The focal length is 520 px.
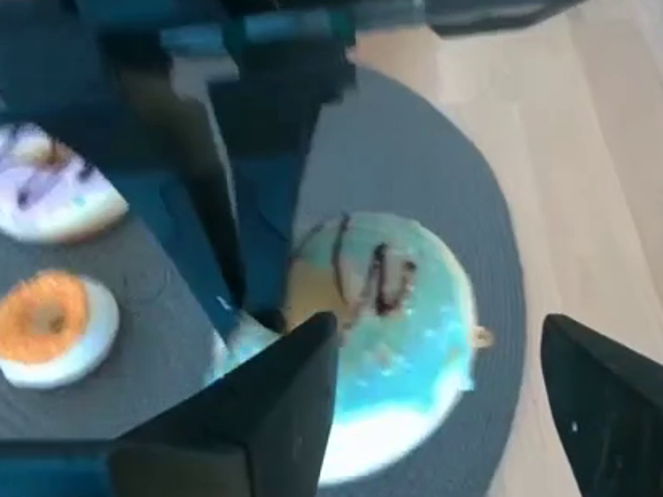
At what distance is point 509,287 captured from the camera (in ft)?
0.797

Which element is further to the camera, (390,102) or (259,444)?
(390,102)

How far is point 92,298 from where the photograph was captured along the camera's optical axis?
0.782ft

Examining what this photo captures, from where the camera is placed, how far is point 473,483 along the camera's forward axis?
19.7cm

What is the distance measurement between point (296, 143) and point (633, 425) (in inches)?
3.35

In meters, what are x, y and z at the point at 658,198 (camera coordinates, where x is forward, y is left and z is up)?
(0.263, -0.176, 0.027)

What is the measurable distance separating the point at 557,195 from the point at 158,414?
8.75 inches

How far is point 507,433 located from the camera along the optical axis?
0.206m

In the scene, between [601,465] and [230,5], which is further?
[230,5]

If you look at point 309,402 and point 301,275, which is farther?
point 301,275

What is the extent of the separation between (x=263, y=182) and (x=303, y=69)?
2.8 cm

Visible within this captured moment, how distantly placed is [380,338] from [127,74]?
7.7 centimetres

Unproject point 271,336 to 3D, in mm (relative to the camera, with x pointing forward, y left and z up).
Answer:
(133, 15, -22)

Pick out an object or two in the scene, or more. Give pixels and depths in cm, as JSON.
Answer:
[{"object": "donut", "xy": [380, 322], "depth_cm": 12.2}]

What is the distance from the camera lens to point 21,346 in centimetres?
22.6

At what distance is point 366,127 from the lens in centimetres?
31.3

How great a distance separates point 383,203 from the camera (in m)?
0.279

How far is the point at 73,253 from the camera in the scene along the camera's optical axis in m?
0.283
